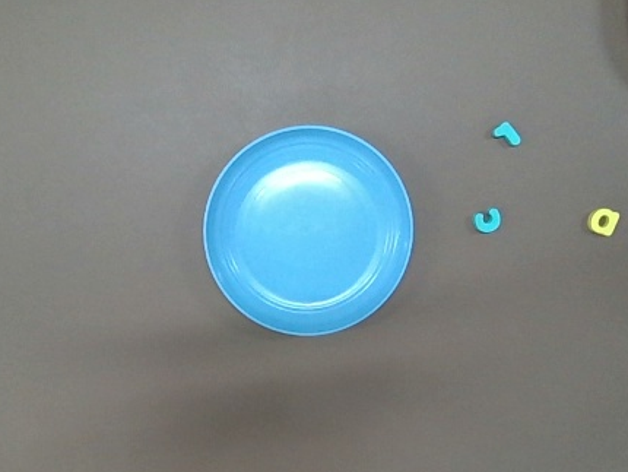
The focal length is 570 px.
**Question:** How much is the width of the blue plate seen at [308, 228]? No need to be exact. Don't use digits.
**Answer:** Nineteen centimetres

